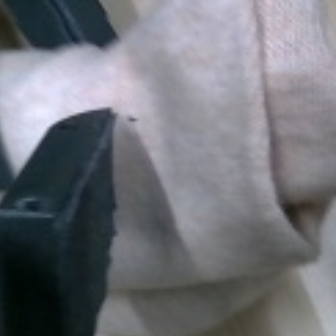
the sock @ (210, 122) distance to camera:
8.3cm
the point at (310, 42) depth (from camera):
8.2cm
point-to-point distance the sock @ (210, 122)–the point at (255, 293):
5.6cm
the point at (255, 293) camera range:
12.7cm
